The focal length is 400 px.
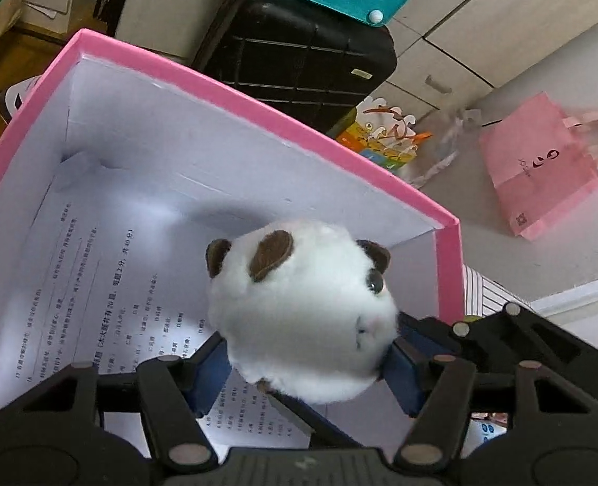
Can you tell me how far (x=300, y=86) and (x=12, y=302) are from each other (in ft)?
2.302

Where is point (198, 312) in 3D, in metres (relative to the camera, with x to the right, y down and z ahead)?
(-0.057, 0.039, 0.218)

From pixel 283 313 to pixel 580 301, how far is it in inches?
38.69

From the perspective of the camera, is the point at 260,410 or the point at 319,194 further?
the point at 260,410

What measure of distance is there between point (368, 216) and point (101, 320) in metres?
0.152

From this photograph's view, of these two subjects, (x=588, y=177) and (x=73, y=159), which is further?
(x=588, y=177)

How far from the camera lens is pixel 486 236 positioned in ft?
3.318

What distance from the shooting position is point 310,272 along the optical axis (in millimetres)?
145

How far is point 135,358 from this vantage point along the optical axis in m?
0.190

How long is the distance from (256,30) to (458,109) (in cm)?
76.9

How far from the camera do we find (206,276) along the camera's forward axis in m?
0.228

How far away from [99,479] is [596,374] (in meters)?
0.174

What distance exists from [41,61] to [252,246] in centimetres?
107.2

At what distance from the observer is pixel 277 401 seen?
216mm

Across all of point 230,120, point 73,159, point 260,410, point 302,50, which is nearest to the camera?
point 230,120

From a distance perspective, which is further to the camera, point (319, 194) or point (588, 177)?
point (588, 177)

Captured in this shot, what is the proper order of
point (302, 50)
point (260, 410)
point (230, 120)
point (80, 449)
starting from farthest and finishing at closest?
point (302, 50)
point (260, 410)
point (230, 120)
point (80, 449)

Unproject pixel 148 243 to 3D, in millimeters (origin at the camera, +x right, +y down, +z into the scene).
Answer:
(-85, 0, 214)

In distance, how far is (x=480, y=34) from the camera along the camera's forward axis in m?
0.856

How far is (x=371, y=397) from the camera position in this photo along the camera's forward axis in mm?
208

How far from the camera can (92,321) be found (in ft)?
0.600

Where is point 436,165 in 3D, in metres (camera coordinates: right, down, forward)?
(0.425, -0.241, 1.156)

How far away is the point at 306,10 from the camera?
0.616 meters
